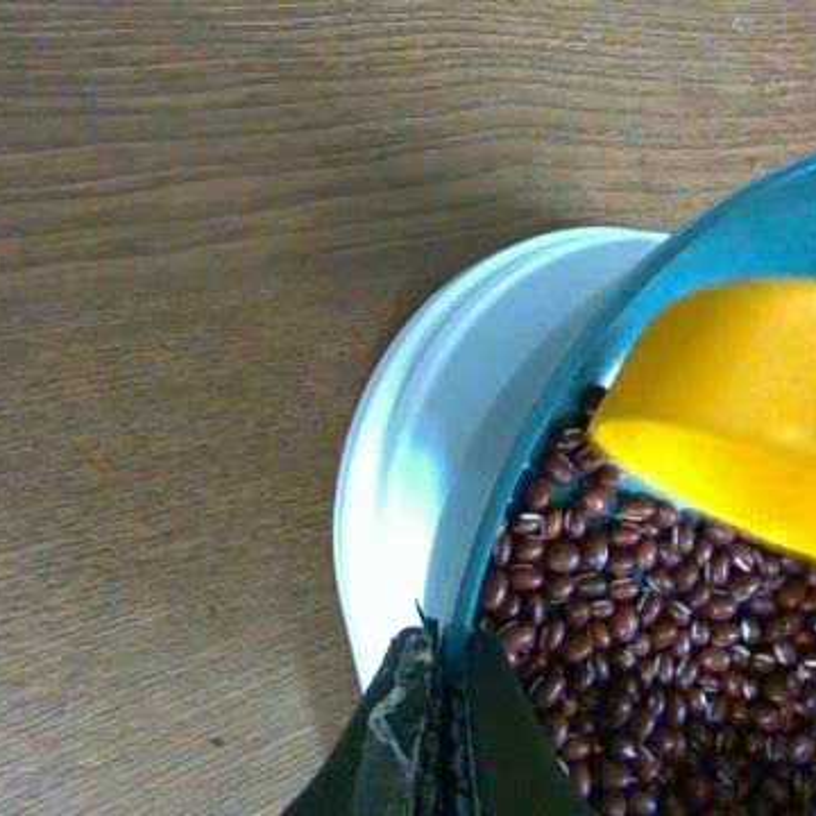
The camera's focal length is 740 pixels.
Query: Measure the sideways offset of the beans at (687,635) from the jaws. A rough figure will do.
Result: Right 5 cm.
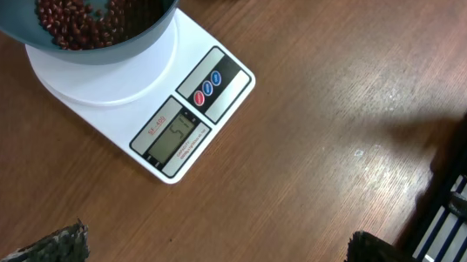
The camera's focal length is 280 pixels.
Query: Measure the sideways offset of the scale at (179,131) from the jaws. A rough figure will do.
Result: Left 4 cm.
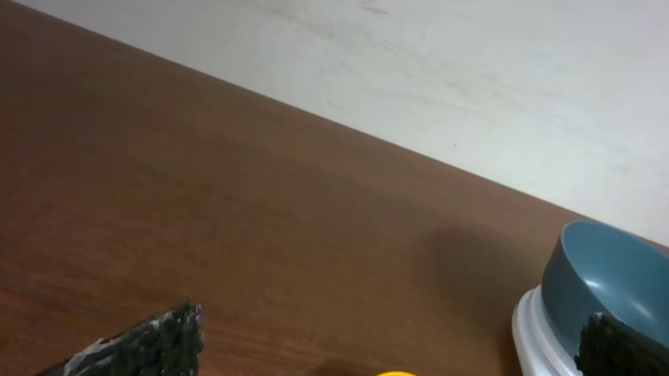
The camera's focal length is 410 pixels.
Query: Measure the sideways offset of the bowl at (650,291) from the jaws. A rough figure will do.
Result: Right 24 cm.
